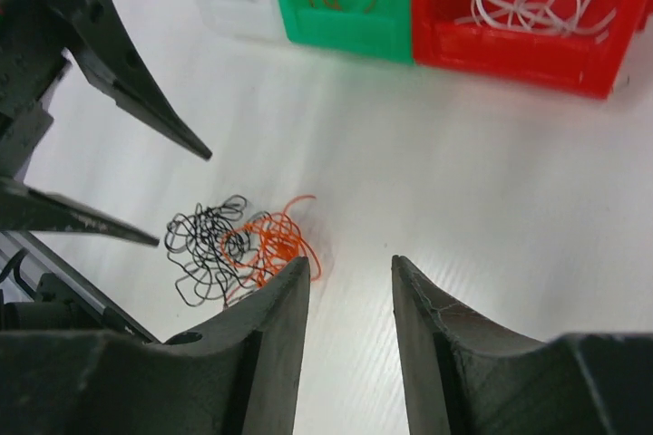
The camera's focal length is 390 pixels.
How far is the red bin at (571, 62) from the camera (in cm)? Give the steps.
True size ≈ 11.9 cm
Edges: (413, 49), (627, 49)
Size in the image = 627 − 413 = 214 px
Distance = focal length × true size ÷ size in the image = 390 × 11.9 ÷ 214 = 21.7 cm
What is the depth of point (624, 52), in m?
0.19
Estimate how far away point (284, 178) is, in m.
0.34
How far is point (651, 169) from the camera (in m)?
0.21
